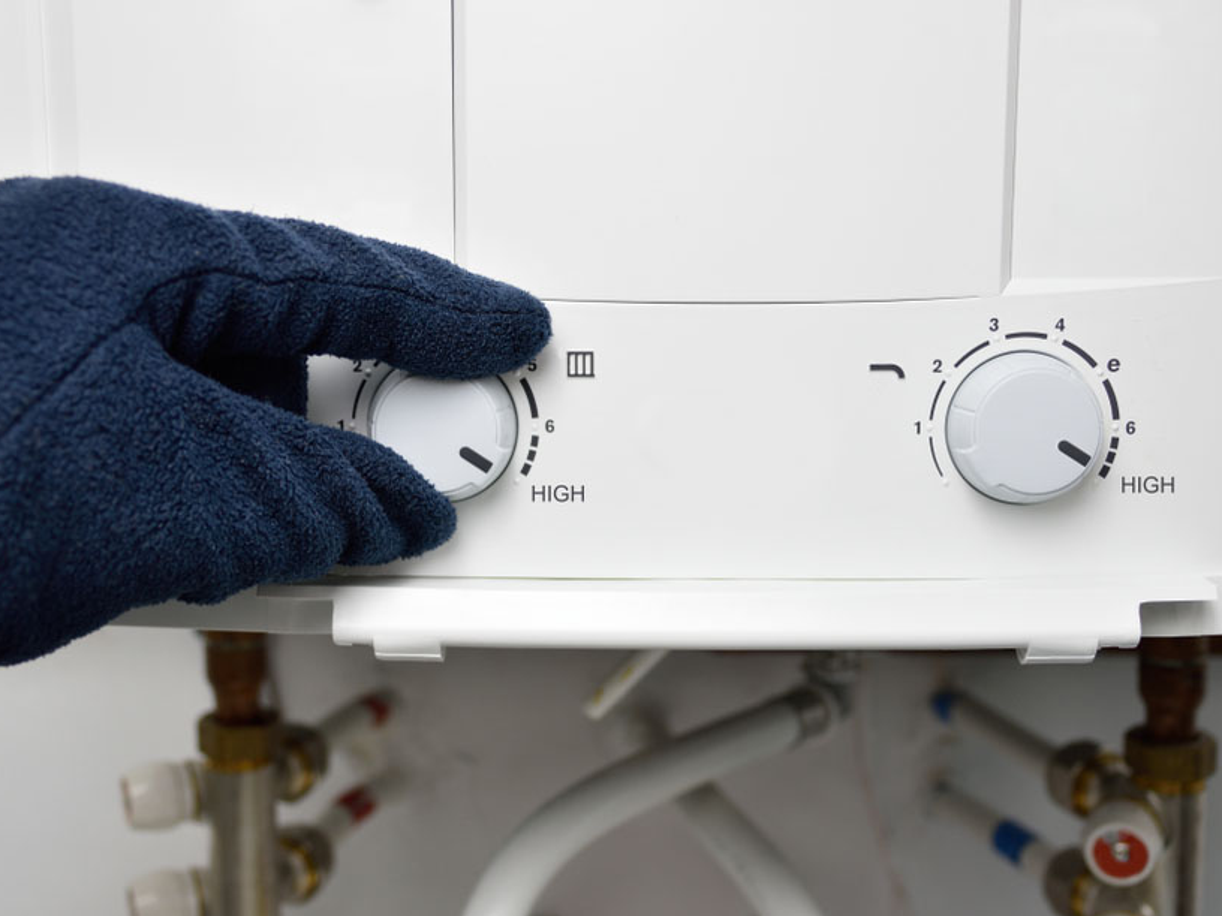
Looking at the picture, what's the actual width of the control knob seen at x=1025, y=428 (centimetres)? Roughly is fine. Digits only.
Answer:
4
